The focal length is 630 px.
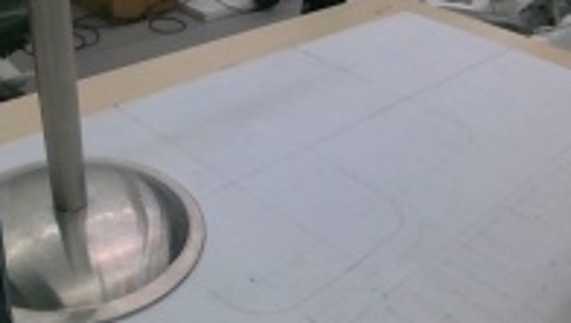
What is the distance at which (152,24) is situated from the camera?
245.6cm

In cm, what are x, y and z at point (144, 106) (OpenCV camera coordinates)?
(-11.2, -4.3, 49.2)

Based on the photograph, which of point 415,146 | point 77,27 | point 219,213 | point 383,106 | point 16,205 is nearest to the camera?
point 16,205

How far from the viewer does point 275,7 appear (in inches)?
108.56

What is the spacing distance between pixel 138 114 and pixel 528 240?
0.286 m

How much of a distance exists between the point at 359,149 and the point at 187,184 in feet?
0.444

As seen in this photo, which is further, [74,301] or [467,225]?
[467,225]

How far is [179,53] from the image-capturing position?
1.917ft

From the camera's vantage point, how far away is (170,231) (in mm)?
356

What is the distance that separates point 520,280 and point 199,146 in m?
0.224

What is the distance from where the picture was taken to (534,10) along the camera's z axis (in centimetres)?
219.1

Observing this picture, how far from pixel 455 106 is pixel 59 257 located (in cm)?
36.3

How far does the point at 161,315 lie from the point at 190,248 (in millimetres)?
49

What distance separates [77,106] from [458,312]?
22.4 cm

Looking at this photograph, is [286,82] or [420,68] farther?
[420,68]

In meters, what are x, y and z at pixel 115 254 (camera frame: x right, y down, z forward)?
(-0.092, 0.050, 0.332)

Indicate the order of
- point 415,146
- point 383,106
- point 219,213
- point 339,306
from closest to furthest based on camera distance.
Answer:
point 339,306, point 219,213, point 415,146, point 383,106

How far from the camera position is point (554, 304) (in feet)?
1.153

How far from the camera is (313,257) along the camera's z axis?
36.1 centimetres

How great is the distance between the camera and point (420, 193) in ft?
1.406

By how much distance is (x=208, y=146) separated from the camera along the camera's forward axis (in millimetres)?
448

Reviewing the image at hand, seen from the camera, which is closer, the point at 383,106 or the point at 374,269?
the point at 374,269

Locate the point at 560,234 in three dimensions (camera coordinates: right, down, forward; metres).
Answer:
(0.172, 0.046, 0.409)
